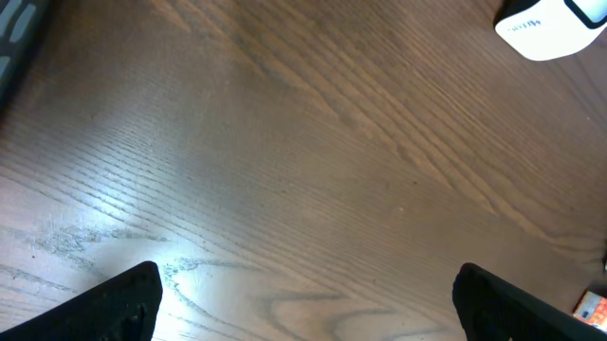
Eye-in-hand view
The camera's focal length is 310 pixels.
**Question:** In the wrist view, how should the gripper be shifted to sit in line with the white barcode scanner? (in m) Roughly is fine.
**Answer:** right: 0.25; up: 0.07

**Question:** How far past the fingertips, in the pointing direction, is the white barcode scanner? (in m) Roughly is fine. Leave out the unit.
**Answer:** 0.28

